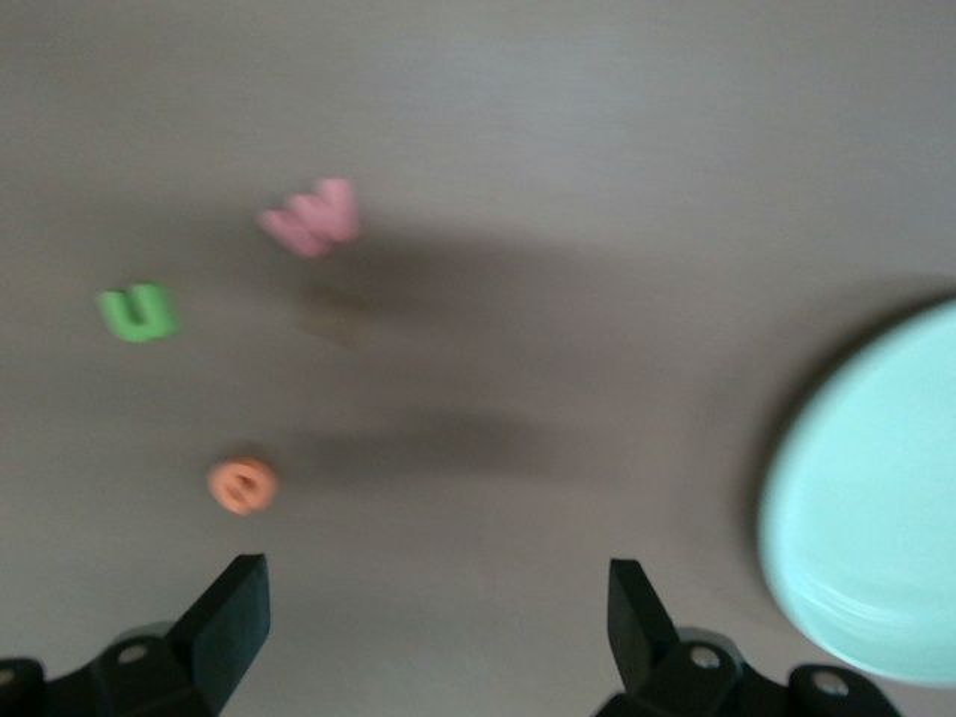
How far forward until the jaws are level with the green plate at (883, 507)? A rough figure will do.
~0.11 m
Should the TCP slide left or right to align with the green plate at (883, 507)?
right
